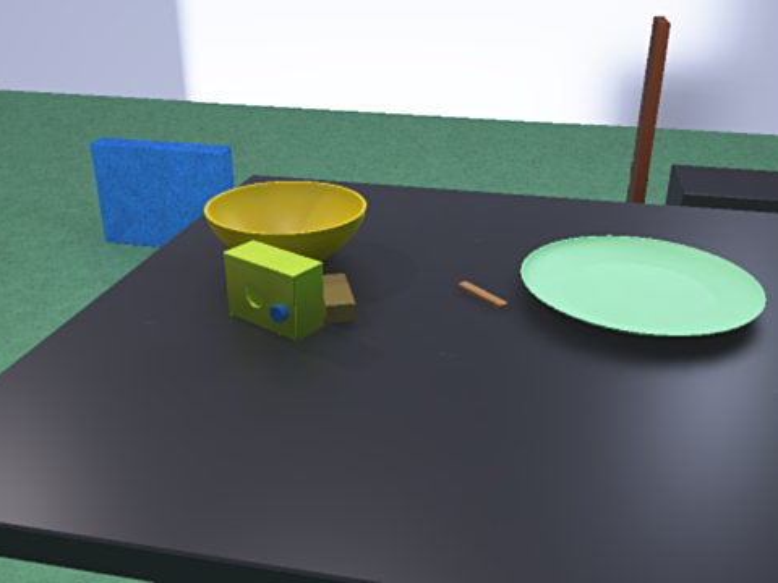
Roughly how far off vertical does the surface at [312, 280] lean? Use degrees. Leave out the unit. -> 0
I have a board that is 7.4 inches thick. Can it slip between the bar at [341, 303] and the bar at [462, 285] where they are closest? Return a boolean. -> false
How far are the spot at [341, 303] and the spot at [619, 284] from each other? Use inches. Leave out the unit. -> 11.7
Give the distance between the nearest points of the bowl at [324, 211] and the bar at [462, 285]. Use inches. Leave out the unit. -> 4.9
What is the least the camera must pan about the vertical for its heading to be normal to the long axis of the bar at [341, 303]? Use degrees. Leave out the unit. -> 79
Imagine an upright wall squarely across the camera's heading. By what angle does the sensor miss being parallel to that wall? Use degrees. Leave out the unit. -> 25
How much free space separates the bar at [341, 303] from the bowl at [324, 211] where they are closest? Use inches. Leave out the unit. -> 1.2
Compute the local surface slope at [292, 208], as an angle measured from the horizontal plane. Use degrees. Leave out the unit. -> 52
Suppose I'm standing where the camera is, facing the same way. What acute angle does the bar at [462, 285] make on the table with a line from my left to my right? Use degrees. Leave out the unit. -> 54
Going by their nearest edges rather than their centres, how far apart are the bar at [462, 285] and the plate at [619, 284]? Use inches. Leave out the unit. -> 1.0
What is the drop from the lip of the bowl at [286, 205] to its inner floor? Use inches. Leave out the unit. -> 2.1
